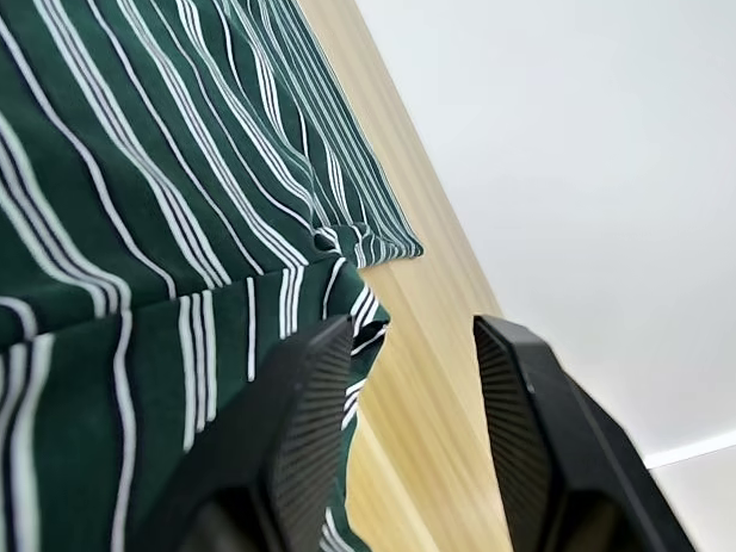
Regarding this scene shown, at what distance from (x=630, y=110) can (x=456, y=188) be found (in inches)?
10.55

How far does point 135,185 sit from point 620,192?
64.9cm

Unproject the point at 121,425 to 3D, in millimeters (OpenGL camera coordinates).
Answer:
(-70, -42, -102)

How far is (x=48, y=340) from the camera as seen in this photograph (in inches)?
3.67

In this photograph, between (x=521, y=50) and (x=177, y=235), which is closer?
(x=177, y=235)

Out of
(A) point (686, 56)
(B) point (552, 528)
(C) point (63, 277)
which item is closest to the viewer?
(B) point (552, 528)

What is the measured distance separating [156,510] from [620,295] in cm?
71.2

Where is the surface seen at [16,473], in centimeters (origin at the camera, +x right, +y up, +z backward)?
(-8.0, -4.5, -8.0)

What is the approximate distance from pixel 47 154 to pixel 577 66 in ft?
2.120

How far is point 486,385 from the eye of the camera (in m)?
0.084

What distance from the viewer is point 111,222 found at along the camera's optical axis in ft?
0.413

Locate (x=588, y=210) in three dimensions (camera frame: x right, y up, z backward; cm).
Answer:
(35.6, 10.5, -58.4)

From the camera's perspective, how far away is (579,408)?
0.199 ft

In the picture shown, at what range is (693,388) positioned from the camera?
0.583 m

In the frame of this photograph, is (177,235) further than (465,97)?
No

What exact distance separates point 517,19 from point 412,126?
0.205m

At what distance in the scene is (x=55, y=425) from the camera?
90 mm

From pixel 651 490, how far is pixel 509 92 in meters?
0.639

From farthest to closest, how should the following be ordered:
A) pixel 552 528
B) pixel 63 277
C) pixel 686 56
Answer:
pixel 686 56 > pixel 63 277 > pixel 552 528

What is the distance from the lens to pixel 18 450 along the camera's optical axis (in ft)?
0.269

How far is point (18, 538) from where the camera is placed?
76mm

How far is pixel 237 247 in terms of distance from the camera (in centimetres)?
15.9

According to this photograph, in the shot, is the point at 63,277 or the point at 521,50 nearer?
the point at 63,277
